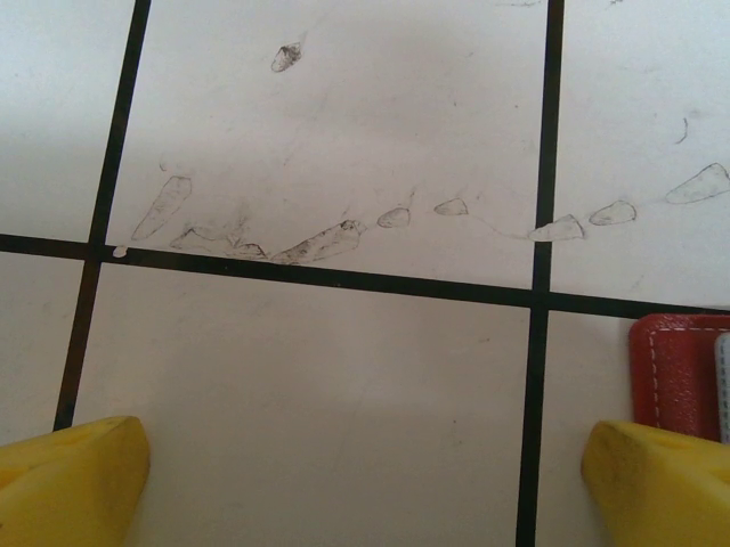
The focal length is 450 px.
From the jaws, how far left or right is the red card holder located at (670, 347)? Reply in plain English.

From here, 61 mm to the right.

